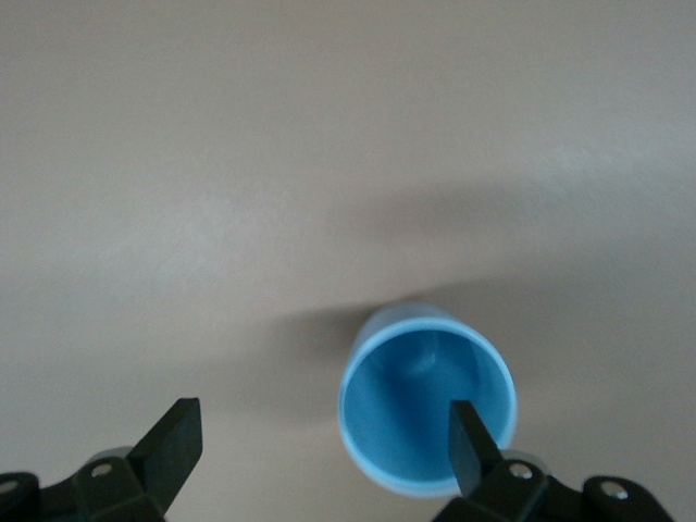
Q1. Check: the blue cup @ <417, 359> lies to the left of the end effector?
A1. No.

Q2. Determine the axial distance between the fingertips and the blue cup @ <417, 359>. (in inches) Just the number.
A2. 4.3

